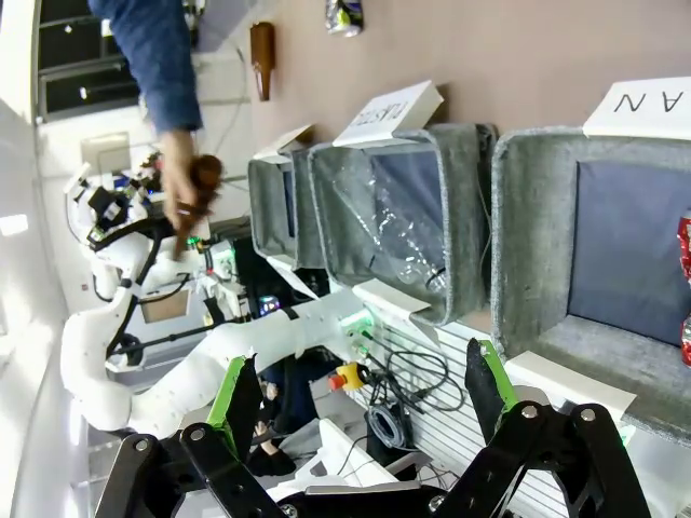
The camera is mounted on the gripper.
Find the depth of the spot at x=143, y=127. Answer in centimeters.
506.1 cm.
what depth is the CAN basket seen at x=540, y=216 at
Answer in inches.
14.0 in.
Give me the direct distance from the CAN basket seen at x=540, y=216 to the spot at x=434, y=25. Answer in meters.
0.284 m.
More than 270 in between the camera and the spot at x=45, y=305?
No.
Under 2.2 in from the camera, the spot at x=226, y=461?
No.
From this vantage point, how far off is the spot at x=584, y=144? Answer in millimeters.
306 mm.
